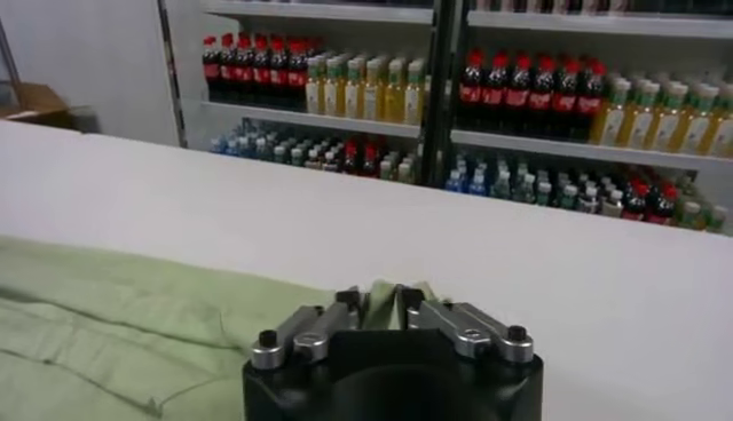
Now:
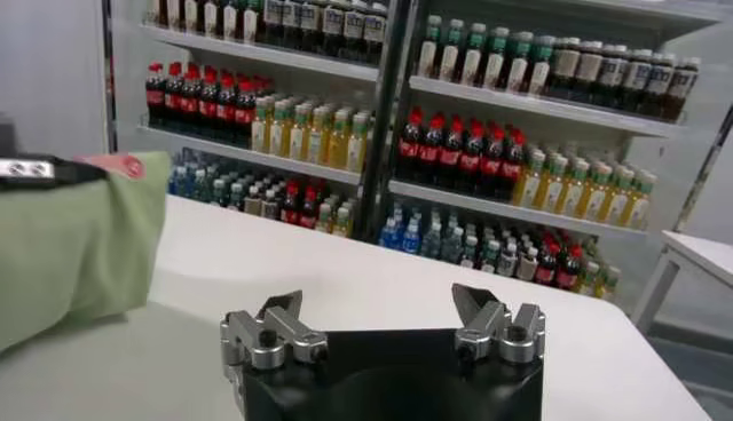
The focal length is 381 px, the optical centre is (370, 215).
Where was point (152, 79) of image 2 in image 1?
[208, 53]
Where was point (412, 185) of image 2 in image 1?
[476, 133]
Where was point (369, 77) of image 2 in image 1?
[422, 19]
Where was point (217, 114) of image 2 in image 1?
[271, 80]
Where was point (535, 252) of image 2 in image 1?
[619, 195]
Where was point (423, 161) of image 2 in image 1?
[486, 106]
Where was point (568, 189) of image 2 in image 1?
[660, 120]
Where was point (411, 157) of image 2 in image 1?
[473, 102]
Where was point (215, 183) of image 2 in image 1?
[276, 150]
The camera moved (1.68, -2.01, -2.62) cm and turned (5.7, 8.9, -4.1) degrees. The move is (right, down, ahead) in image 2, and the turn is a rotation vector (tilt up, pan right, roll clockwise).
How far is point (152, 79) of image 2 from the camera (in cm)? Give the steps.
Same point in image 1: (208, 53)
Lens distortion: small
With the camera's turn undone = (208, 53) rotated by (-5.7, -8.9, 4.1) degrees = (153, 72)
Disparity in y = 72 - 79 = -7 px, too small to triangulate
Depth: about 140.8 cm
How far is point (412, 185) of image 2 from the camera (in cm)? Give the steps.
Same point in image 1: (476, 133)
Lens distortion: small
With the camera's turn undone = (476, 133) rotated by (-5.7, -8.9, 4.1) degrees = (417, 179)
Disparity in y = 179 - 185 = -6 px, too small to triangulate
Depth: about 132.8 cm
